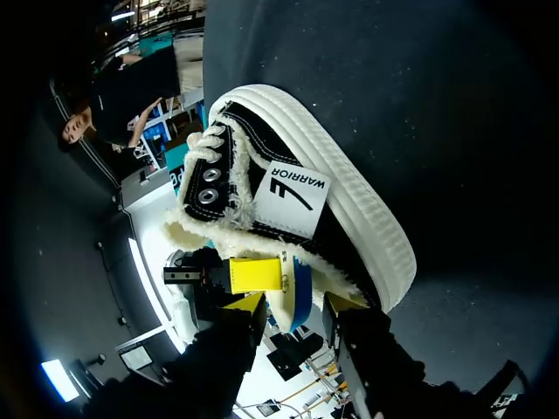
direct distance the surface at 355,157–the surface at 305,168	3.4 centimeters
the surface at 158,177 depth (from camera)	231.7 centimeters
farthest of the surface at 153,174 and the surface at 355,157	the surface at 153,174
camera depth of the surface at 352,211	9.3 centimeters
